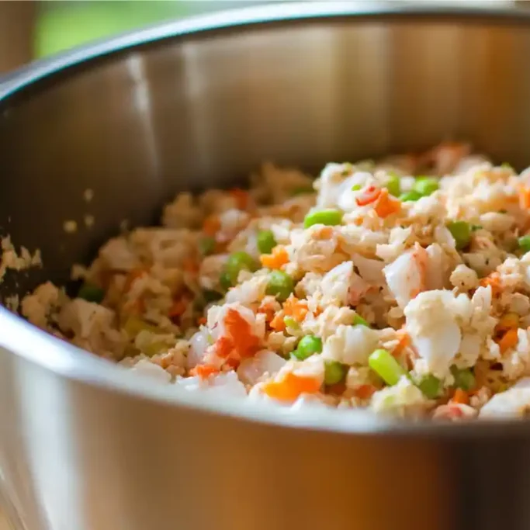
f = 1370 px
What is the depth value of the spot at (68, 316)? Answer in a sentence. From the lens, the spot at (68, 316) is about 42.7 cm away.
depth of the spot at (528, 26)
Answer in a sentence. From where the picture was taken, the spot at (528, 26) is about 48.8 cm away.
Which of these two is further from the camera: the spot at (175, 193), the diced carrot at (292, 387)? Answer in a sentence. Ranking the spot at (175, 193) and the diced carrot at (292, 387) by depth, the farther comes out as the spot at (175, 193).
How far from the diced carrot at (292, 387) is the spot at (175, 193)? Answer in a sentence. The spot at (175, 193) and the diced carrot at (292, 387) are 15.2 cm apart.
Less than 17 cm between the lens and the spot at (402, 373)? nope
